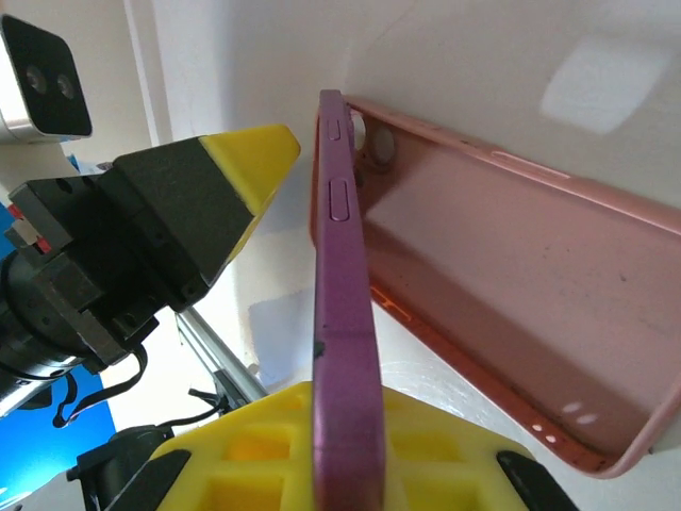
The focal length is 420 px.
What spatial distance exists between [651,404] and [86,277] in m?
0.169

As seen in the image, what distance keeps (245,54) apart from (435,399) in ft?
0.710

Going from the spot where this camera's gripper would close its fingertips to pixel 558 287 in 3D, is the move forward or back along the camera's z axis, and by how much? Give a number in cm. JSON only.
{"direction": "forward", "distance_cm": 2.1}

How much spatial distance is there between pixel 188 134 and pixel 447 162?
12.38 inches

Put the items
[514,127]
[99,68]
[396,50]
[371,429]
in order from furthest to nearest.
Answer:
[99,68], [396,50], [514,127], [371,429]

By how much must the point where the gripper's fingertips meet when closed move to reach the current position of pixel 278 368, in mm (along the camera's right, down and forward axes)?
(-48, 54, 230)

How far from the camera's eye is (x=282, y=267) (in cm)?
27.4

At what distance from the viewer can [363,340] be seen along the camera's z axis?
0.064 m

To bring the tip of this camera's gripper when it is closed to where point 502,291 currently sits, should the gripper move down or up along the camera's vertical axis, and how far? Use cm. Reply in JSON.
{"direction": "up", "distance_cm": 2.3}

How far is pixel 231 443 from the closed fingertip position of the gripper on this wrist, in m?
0.030

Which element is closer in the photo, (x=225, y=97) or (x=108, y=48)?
(x=225, y=97)

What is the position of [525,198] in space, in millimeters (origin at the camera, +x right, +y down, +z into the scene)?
(53, -16, 118)

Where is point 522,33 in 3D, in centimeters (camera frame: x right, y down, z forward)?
(4.8, -5.8, 10.8)

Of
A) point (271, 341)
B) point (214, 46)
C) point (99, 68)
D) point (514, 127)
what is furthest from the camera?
point (99, 68)

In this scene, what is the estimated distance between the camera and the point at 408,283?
16.8 centimetres

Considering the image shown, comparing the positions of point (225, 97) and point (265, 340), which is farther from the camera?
point (265, 340)

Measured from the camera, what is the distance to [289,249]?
0.846 feet

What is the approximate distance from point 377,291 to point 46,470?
0.629 metres

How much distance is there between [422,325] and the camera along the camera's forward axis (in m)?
0.162

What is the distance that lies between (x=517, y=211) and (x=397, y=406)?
0.233 feet

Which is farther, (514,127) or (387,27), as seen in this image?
(387,27)

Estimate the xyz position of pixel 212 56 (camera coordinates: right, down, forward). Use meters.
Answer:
(-0.089, -0.140, 0.293)

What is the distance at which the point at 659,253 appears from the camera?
0.094 meters

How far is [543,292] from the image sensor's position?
11.9 cm

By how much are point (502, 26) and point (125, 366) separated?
2.269 feet

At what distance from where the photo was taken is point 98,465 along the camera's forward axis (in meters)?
0.346

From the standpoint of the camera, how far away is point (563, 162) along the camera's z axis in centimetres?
10.7
